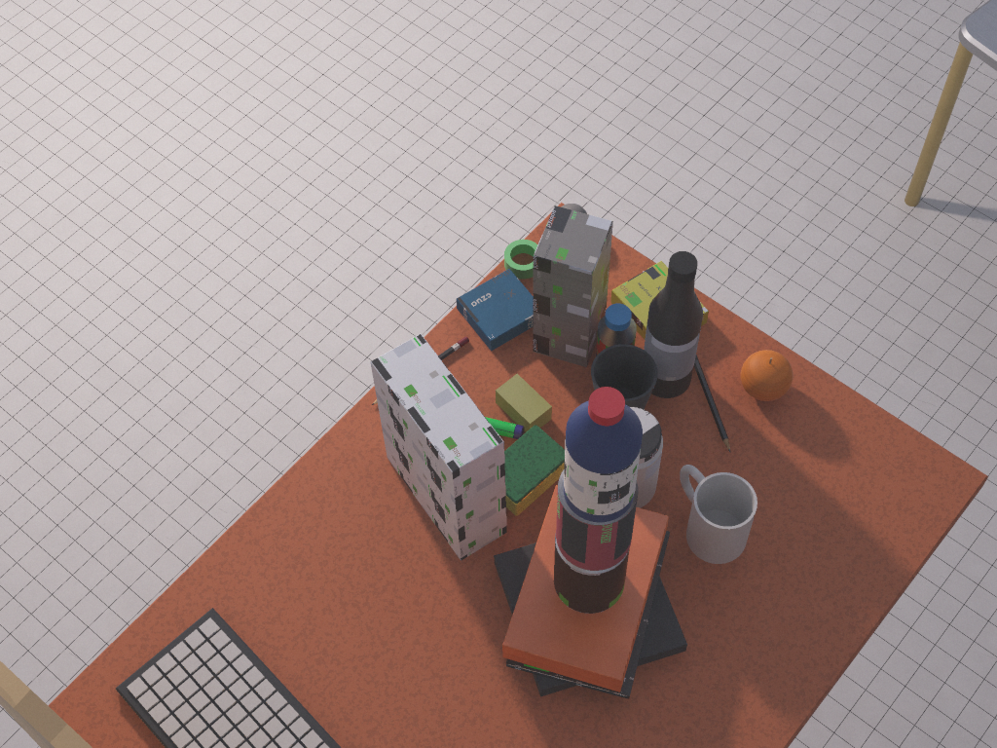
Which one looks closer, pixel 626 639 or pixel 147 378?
pixel 626 639

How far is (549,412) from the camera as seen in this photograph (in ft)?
5.552

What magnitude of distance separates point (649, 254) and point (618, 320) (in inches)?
44.69

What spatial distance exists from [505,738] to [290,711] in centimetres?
22.5

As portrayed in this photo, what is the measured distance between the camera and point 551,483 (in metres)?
1.659

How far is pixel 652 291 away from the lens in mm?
1769

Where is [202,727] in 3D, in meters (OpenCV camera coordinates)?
(-0.306, 0.364, 1.508)

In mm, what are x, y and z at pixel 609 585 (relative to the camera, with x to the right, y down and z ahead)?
(110, 211, 1456)

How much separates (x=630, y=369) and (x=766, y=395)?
0.159m

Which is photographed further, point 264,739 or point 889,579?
point 889,579

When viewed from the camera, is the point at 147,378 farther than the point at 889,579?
Yes

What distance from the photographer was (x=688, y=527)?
1.603 metres

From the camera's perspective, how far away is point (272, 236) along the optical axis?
9.255 ft

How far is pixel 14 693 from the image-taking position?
4.058 ft

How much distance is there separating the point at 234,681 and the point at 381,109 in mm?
1686

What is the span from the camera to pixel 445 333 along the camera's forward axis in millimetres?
1775

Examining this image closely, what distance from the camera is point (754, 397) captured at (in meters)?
1.706
